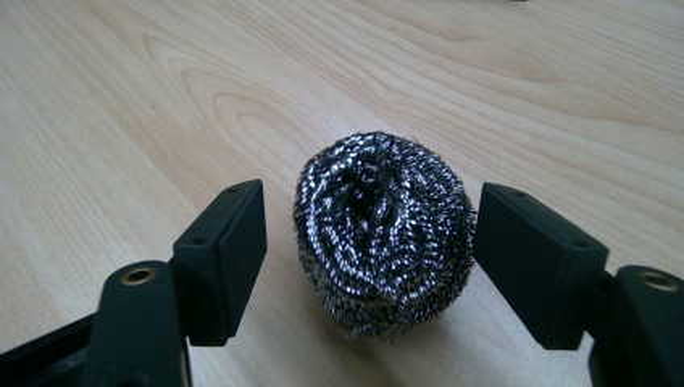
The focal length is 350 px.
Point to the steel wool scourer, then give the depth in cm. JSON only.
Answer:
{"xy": [383, 231], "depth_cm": 9.2}

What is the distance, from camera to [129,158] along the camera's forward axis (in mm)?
165

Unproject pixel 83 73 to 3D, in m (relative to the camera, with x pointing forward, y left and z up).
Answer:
(0.199, 0.148, 0.069)

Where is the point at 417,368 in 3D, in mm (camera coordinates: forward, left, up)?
(114, -25, -57)

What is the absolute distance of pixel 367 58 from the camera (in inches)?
7.59

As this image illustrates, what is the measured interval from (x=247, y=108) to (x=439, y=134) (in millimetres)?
96

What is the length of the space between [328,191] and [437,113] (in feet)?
0.328

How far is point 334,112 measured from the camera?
0.570 ft

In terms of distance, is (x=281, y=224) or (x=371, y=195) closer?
(x=371, y=195)

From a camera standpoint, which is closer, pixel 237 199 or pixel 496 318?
pixel 237 199

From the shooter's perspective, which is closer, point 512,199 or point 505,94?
point 512,199

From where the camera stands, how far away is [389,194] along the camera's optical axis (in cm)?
8.0

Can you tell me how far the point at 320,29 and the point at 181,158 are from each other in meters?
0.112

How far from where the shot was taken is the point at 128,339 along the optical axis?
0.051 metres

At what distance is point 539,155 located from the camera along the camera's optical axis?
0.508 feet

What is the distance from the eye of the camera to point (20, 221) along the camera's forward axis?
0.150m

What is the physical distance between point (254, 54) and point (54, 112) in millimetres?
109

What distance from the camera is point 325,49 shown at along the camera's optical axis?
0.652 feet
